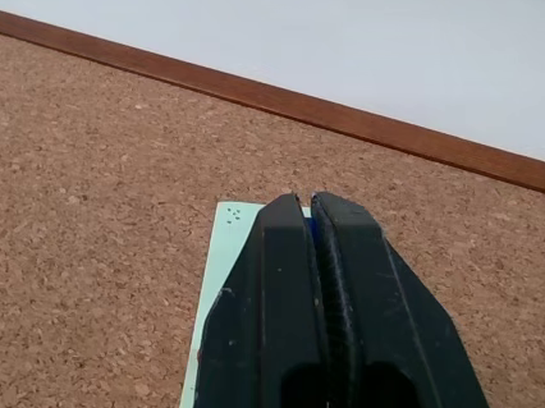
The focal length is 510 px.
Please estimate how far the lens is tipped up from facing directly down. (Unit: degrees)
approx. 43°

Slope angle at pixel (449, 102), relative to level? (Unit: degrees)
approx. 0°

